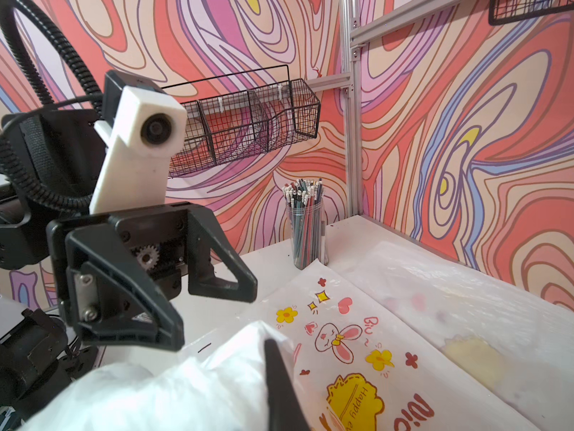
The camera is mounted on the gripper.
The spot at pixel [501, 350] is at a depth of 35.5 centimetres.
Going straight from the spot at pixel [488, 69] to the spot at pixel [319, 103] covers 27.7 centimetres.
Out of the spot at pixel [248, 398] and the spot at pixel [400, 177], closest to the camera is the spot at pixel [248, 398].
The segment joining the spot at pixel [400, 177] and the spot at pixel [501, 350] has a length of 39.9 centimetres.
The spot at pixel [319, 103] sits 50.5 centimetres from the camera.
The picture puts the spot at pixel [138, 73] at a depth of 50.8 centimetres.
